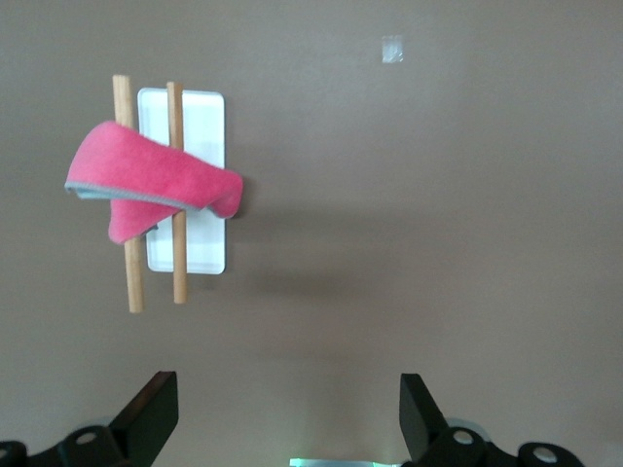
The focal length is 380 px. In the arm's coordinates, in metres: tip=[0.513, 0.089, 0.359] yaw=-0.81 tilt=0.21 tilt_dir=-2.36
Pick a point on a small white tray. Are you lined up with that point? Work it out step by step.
Small white tray: pixel (204, 107)
Going straight down, the gripper lands at: (304, 203)
Error right in the image: about -0.122 m
Error up in the image: about 0.127 m
Image right, in the arm's axes = (cos(yaw), sin(yaw)) = (cos(-0.81), sin(-0.81)) = (0.689, -0.724)
Image up, in the arm's axes = (-sin(yaw), cos(yaw)) = (0.724, 0.689)
Move = error right * image right + error up * image up = -0.122 * (0.689, -0.724) + 0.127 * (0.724, 0.689) = (0.008, 0.176) m
Target = tip + move = (0.513, 0.089) + (0.008, 0.176) = (0.521, 0.265) m
Distance to move = sqrt(0.008^2 + 0.176^2) = 0.176 m
Lined up (within 0.02 m)? 0.176 >= 0.02, so no
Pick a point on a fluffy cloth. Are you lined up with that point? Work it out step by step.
Fluffy cloth: pixel (150, 180)
Going straight down, the gripper lands at: (304, 203)
Error right in the image: about -0.146 m
Error up in the image: about 0.056 m
Image right, in the arm's axes = (cos(yaw), sin(yaw)) = (cos(-0.81), sin(-0.81)) = (0.689, -0.724)
Image up, in the arm's axes = (-sin(yaw), cos(yaw)) = (0.724, 0.689)
Move = error right * image right + error up * image up = -0.146 * (0.689, -0.724) + 0.056 * (0.724, 0.689) = (-0.060, 0.144) m
Target = tip + move = (0.513, 0.089) + (-0.060, 0.144) = (0.453, 0.233) m
Distance to move = sqrt((-0.060)^2 + 0.144^2) = 0.156 m
Lined up (within 0.02 m)? 0.156 >= 0.02, so no
